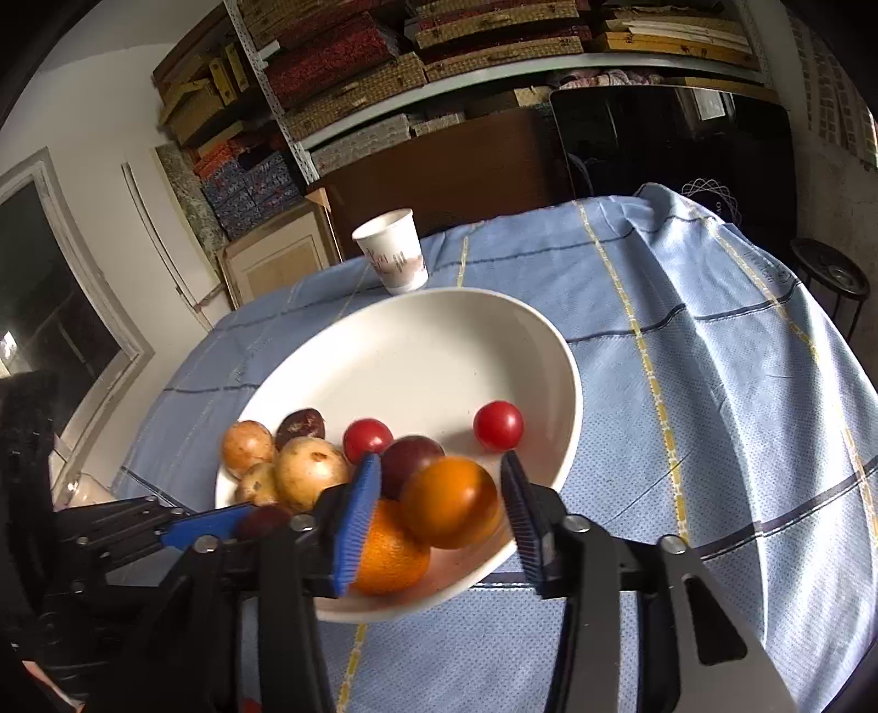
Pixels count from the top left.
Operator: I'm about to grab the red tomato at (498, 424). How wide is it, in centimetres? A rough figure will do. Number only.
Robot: 3
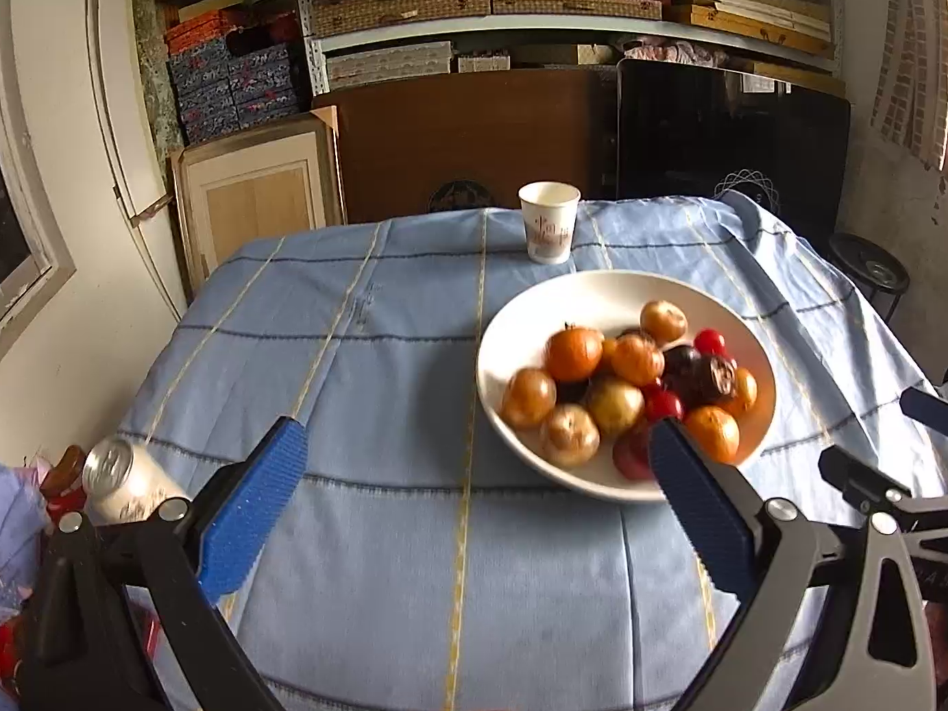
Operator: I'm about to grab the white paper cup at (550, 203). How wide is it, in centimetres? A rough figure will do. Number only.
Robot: 6
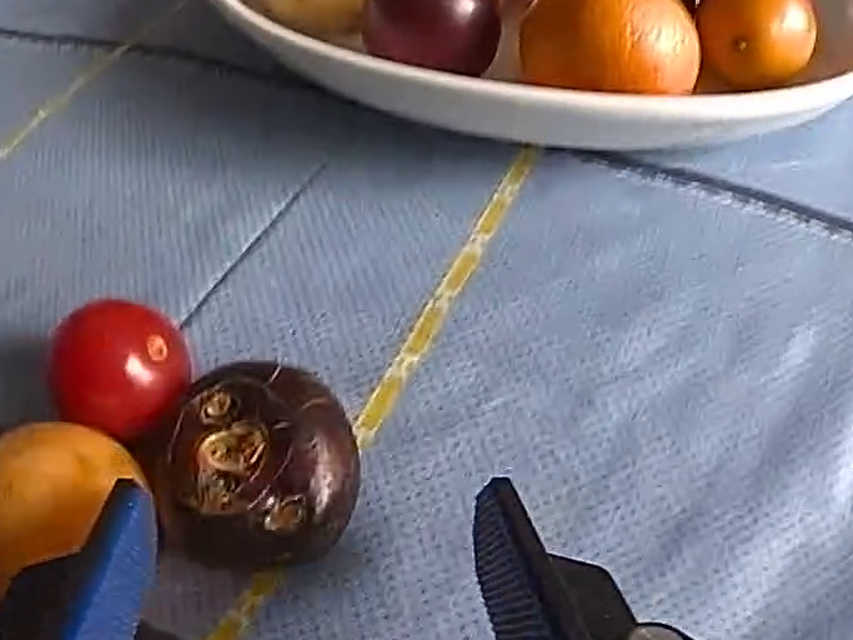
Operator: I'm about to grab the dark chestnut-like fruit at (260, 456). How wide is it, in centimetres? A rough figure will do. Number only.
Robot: 4
